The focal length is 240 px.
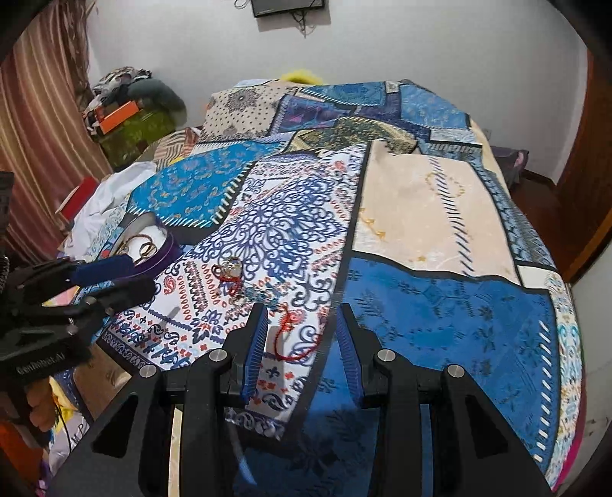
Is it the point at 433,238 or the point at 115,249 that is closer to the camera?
the point at 433,238

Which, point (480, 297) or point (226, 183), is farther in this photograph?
point (226, 183)

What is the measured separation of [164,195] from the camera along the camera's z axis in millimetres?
322

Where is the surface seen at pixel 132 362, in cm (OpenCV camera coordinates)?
(-11.2, 7.4, 11.9)

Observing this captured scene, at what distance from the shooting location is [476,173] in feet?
0.817

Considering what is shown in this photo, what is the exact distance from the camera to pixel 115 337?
0.136 metres

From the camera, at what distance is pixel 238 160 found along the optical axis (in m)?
0.358

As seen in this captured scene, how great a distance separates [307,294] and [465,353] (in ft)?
0.352

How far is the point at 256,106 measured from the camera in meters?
0.543

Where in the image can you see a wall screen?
(287, 5)

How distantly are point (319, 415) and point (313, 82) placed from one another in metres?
1.529

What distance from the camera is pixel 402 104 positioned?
0.519 m

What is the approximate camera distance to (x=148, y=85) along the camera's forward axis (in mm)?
1034

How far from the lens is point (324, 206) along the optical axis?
0.662 feet

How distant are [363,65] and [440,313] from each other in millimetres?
1429

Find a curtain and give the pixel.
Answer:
(34, 126)

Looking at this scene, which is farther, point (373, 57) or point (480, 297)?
point (373, 57)

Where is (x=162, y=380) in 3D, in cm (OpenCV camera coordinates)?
(-4.8, 4.5, 6.5)

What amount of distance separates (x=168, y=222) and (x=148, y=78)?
5.581ft
